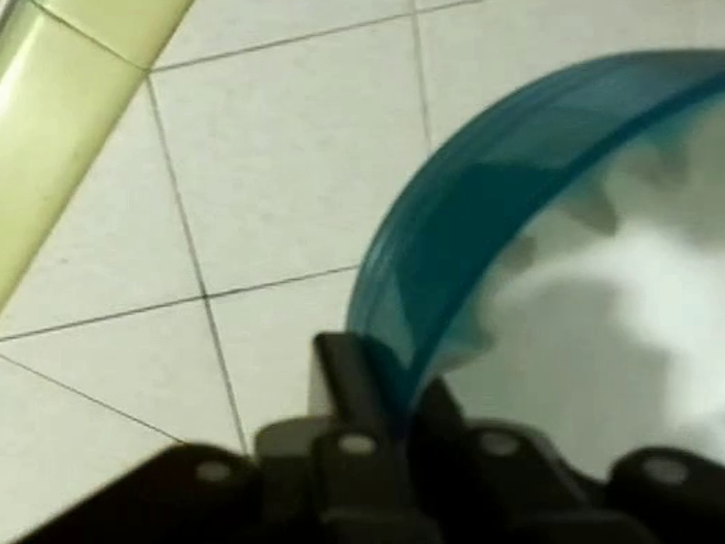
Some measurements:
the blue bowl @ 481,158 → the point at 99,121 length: 10.8 inches
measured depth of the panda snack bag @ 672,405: not in this picture
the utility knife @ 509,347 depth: utility knife not visible
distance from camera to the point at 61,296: 17.4 inches
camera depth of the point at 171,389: 18.8 inches
